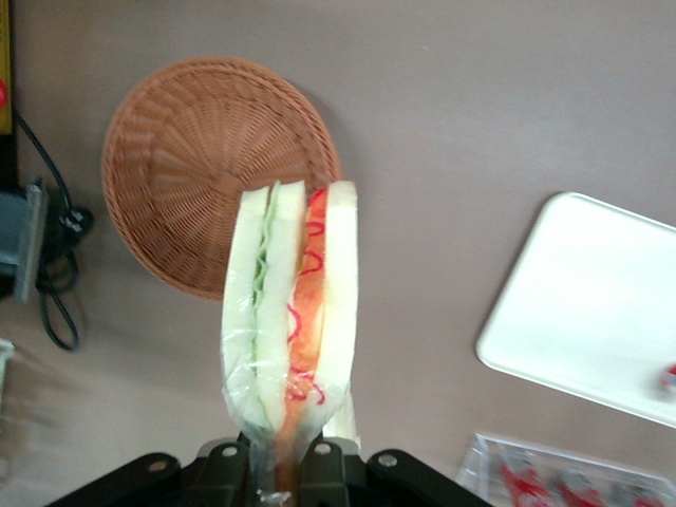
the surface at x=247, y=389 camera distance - 4.7 in.
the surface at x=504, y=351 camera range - 23.0 in.
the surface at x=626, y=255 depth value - 21.4 in.
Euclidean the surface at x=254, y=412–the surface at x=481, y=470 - 24.9 in.
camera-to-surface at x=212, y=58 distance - 17.9 in.
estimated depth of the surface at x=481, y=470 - 24.7 in.
